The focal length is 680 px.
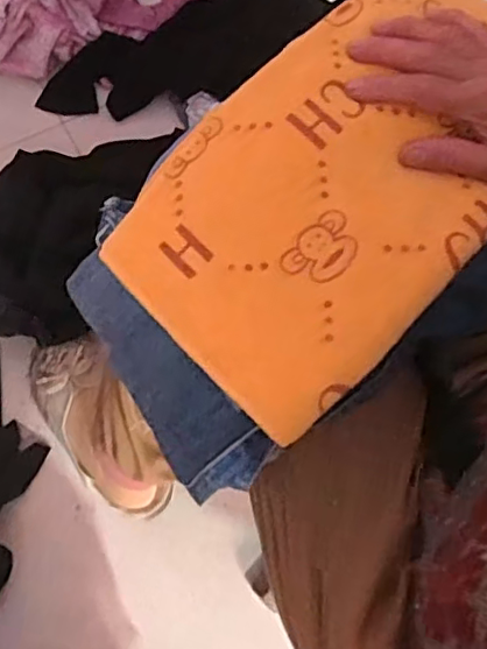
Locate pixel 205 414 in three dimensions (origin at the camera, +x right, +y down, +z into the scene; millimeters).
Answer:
(-27, 57, 469)

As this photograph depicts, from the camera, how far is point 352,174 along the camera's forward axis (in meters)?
0.428

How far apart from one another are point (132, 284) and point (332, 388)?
0.138 metres

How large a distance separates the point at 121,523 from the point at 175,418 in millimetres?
409

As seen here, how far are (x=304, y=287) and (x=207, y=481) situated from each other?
0.138 meters

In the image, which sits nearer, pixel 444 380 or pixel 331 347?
pixel 331 347

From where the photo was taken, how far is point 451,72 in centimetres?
42.9

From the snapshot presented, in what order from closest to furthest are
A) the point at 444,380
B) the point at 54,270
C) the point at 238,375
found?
the point at 238,375, the point at 444,380, the point at 54,270

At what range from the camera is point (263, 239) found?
421mm

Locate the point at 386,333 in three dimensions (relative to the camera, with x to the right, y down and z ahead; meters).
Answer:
(0.082, 0.002, 0.411)

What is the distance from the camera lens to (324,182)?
42.5cm

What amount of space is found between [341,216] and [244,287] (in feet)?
0.246

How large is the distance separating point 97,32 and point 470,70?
69.4cm

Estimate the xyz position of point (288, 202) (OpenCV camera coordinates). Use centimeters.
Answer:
(2.8, -7.8, 42.2)

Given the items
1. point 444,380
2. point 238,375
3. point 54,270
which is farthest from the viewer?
point 54,270

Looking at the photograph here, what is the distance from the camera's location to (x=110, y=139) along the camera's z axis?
957 millimetres

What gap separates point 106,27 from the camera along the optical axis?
37.08 inches

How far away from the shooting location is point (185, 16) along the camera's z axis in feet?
3.158

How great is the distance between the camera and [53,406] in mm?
818

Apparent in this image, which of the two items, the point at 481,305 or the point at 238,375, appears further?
the point at 481,305

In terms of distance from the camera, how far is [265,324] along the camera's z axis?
41.2 cm

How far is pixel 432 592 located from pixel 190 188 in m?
0.256
